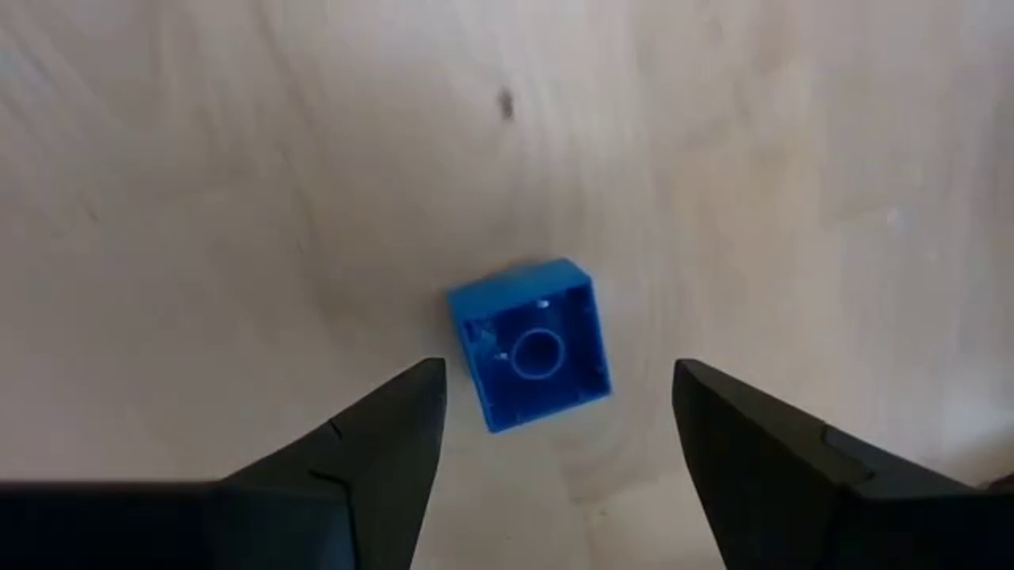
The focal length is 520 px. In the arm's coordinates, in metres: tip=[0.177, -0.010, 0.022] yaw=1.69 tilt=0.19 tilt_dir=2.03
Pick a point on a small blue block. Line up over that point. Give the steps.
Small blue block: at (531, 347)
Where the gripper would land: (535, 334)
Offset right in the picture ≈ 0.000 m
Offset up in the picture ≈ -0.004 m
Picture right, in the arm's axes = (cos(yaw), sin(yaw)) = (cos(1.69), sin(1.69)) = (-0.119, 0.993)
Picture up, in the arm's axes = (-sin(yaw), cos(yaw)) = (-0.993, -0.119)
Move = offset right × picture right + offset up × picture up = 0.000 × (-0.119, 0.993) + (-0.004) × (-0.993, -0.119) = (0.004, 0.000) m
Goal = tip + move = (0.177, -0.010) + (0.004, 0.000) = (0.181, -0.010) m
Length of the move = √(0.004² + 0.000²) = 0.004 m
Lined up to begin with (within 0.02 m)? 0.004 < 0.02, so yes
